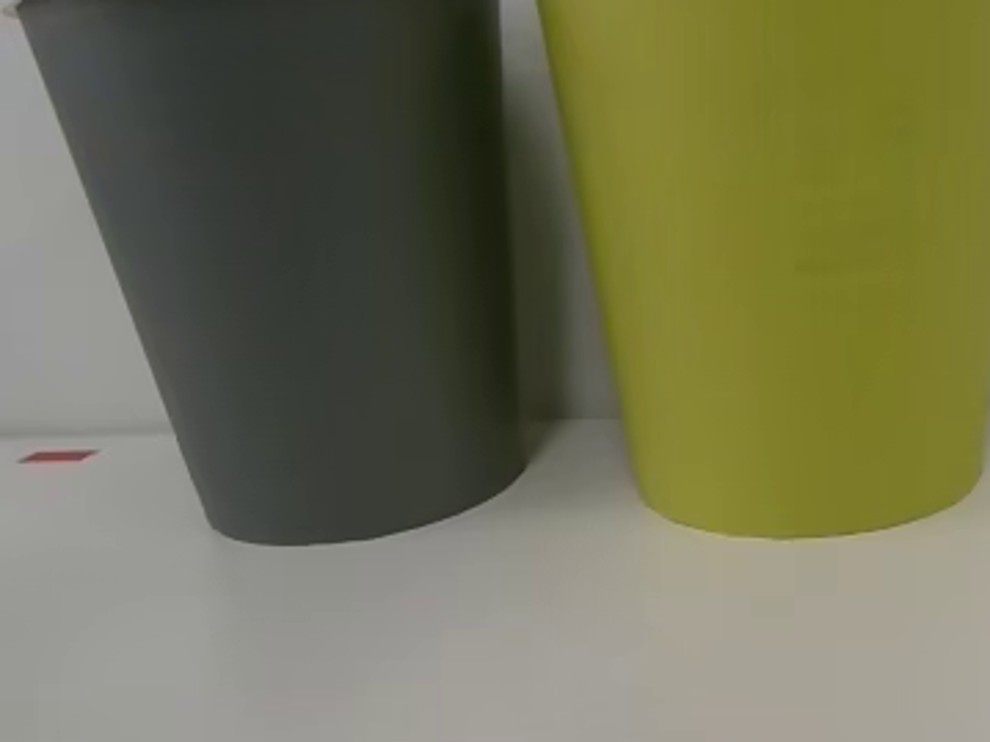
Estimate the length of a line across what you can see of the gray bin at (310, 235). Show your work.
Physical size ≈ 16.5 cm
Edges: (114, 261), (508, 243)
Size in pixels = √((508 - 114)² + (261 - 243)²) = 394 px
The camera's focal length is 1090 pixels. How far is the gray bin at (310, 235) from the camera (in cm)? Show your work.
Distance = focal length · physical size / size in pixels = 1090 · 16.5 / 394 = 45.6 cm
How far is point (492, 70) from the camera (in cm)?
46.3
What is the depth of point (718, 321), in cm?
40.6
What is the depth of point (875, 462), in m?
0.425
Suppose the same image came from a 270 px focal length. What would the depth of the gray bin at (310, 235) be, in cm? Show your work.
Distance = focal length · physical size / size in pixels = 270 · 16.5 / 394 = 11.3 cm
